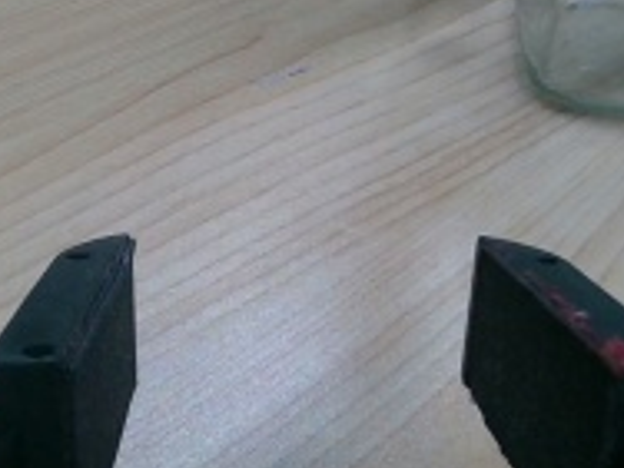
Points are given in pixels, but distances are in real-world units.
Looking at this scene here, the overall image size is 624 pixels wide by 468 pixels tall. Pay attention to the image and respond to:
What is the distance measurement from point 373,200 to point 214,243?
0.042 metres

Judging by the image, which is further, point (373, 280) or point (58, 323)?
point (373, 280)

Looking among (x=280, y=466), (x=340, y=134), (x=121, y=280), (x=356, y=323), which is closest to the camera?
(x=121, y=280)

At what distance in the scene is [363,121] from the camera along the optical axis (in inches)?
7.96

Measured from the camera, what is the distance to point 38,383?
67 mm

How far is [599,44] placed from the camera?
200 millimetres

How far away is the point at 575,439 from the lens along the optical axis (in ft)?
0.256

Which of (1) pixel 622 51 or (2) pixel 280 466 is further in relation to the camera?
(1) pixel 622 51

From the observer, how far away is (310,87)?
210 mm

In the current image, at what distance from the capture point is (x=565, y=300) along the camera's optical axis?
85 millimetres

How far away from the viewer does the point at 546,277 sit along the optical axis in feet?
0.297

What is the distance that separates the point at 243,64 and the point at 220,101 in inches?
0.74

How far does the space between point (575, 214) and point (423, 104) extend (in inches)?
2.05

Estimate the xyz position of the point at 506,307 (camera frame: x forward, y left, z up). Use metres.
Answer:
(0.093, -0.024, -0.009)

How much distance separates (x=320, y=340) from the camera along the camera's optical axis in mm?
151

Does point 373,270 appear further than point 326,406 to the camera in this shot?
Yes

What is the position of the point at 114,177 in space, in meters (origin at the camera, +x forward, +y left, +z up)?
(0.177, 0.050, 0.014)

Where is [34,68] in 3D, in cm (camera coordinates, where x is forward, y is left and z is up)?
(20.5, 8.1, 4.9)

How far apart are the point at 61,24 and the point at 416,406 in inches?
6.33

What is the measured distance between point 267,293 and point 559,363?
3.33 inches

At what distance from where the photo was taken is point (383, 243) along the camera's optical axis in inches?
6.74

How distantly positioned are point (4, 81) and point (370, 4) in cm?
12.0

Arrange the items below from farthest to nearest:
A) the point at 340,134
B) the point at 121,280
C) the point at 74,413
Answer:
the point at 340,134, the point at 121,280, the point at 74,413
